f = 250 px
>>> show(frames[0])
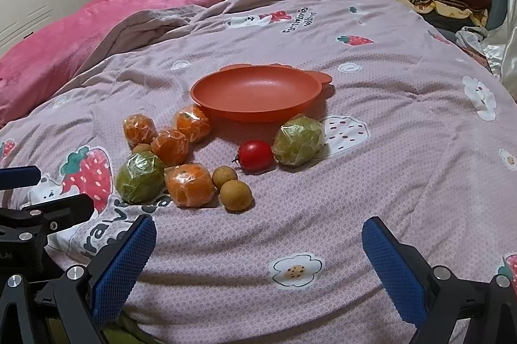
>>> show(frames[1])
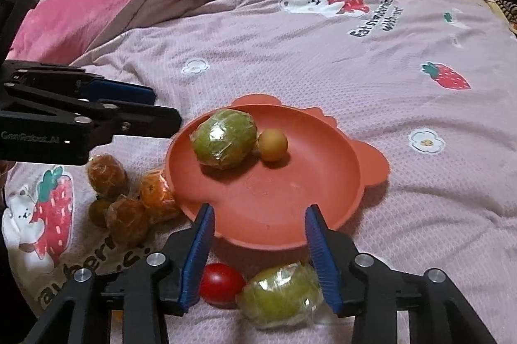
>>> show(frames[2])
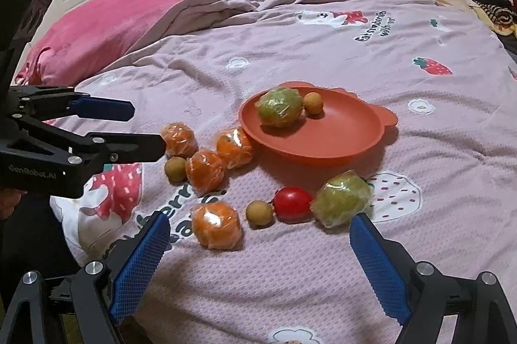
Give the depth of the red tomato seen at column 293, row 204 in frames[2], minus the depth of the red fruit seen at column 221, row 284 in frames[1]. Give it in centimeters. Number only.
6.5
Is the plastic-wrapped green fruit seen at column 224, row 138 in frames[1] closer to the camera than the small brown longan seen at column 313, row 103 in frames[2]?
Yes
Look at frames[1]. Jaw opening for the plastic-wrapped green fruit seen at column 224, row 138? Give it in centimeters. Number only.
5.5
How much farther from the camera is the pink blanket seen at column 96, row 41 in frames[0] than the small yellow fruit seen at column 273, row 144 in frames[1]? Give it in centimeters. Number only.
24.7
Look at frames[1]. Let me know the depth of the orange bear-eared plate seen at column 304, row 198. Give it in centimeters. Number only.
18.2
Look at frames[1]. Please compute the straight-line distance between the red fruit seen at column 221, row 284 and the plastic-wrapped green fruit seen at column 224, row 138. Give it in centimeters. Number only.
10.6
